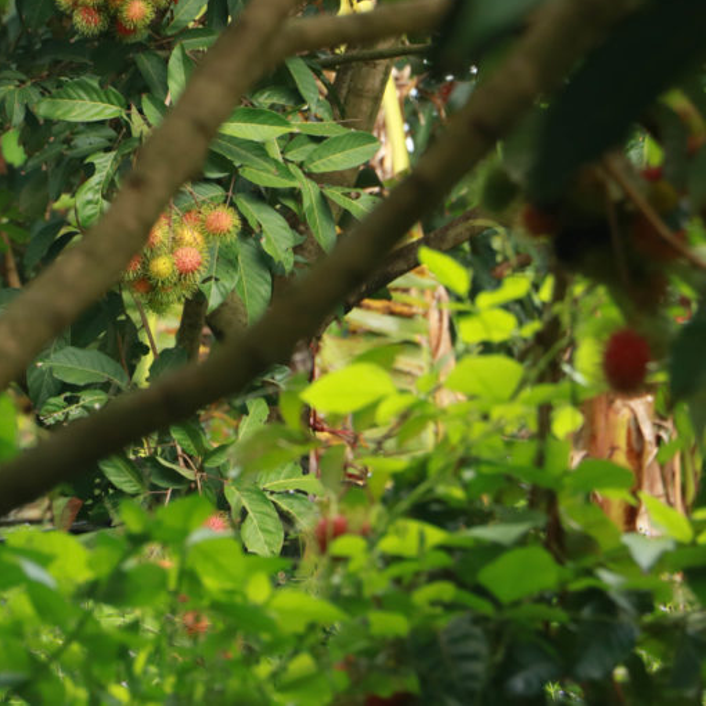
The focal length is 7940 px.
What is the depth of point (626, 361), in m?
6.71
